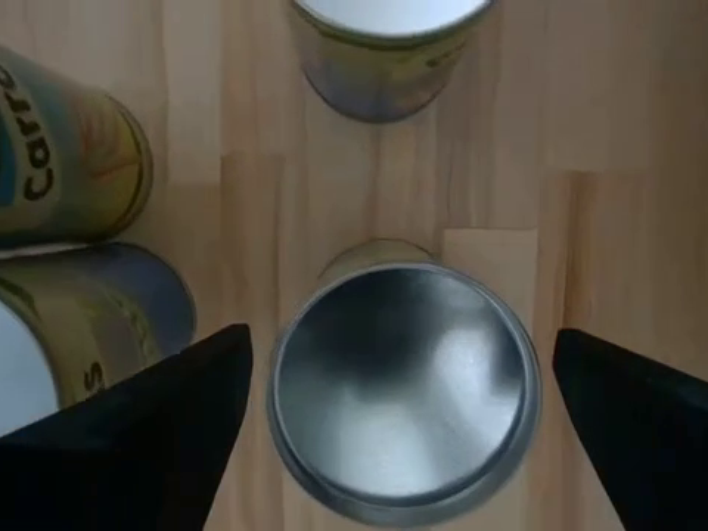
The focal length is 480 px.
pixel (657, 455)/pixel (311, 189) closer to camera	pixel (657, 455)
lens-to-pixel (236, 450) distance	8.5 inches
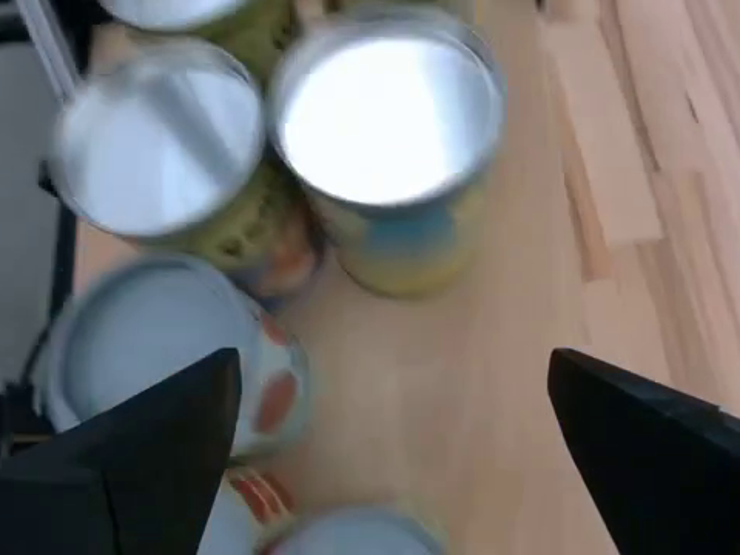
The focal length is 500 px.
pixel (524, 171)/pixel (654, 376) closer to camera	pixel (524, 171)
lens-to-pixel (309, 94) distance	5.7 inches
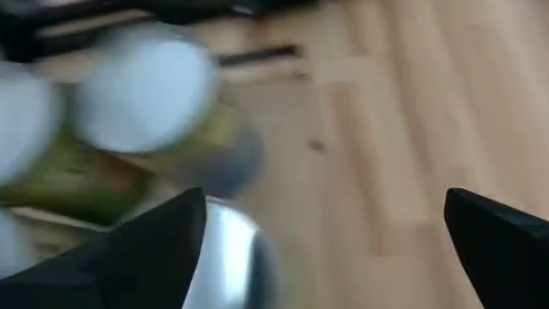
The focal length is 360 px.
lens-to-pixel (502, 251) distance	3.1 inches
